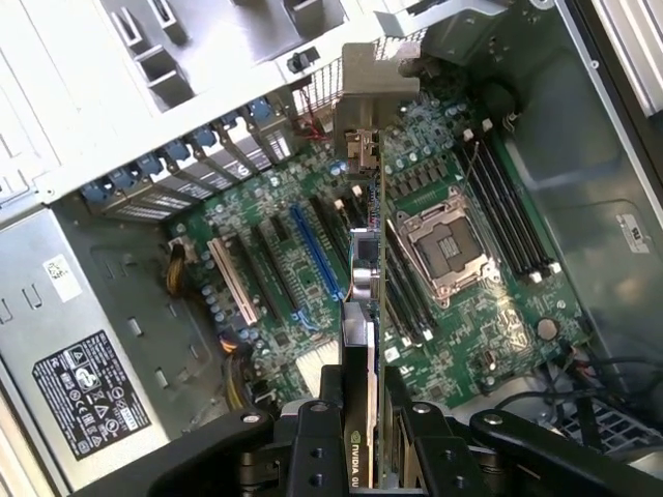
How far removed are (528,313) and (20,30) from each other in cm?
56.8

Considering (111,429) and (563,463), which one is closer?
(563,463)

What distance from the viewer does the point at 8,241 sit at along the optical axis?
0.787 feet

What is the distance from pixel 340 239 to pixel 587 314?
0.248 metres

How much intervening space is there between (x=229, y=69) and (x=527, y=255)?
34.0 centimetres

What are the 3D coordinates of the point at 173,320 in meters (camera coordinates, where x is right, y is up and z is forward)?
(-0.127, -0.054, 0.326)

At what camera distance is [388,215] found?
386mm

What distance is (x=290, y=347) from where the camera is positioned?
15.37 inches

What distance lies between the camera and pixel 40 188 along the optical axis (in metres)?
0.236

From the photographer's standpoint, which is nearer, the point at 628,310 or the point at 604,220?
the point at 604,220

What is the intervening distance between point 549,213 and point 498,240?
0.051 m

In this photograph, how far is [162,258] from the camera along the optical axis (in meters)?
0.362

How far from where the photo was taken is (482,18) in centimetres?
26.0

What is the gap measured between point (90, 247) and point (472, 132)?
12.98 inches

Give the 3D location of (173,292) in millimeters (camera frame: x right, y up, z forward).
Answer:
(-127, -32, 327)

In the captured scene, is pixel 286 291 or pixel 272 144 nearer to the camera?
pixel 272 144

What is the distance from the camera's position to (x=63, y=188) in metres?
0.237

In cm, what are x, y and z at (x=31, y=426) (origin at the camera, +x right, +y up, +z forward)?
(-18.1, -10.4, 24.4)

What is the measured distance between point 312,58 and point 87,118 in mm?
283

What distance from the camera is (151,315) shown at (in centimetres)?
29.8

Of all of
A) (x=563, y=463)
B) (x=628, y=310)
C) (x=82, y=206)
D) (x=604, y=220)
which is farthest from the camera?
(x=628, y=310)

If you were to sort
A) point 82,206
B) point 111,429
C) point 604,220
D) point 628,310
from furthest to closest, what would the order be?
point 628,310 > point 604,220 > point 82,206 > point 111,429

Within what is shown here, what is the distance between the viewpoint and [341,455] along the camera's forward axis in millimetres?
88
